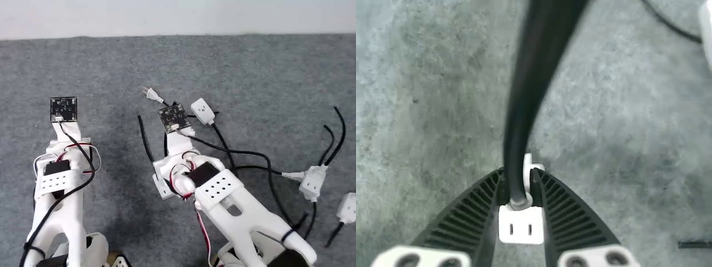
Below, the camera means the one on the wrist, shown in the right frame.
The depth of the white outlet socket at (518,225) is 15.6 cm.
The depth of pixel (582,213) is 9.6 cm.
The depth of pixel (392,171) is 19.3 cm.
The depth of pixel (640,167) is 16.9 cm.
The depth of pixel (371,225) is 19.1 cm.
